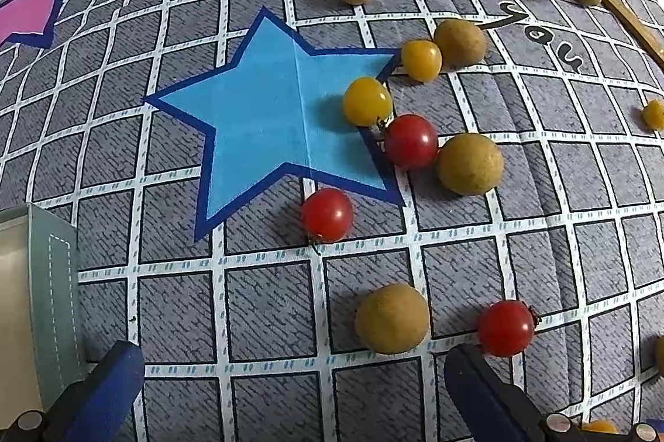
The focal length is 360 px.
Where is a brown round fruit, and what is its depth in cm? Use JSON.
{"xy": [394, 322], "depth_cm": 11.2}
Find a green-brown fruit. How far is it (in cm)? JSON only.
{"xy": [462, 42], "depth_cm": 14.0}
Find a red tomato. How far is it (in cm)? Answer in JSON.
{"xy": [508, 325], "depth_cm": 10.9}
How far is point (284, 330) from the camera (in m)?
0.135
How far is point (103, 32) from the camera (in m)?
0.195
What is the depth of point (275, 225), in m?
0.146
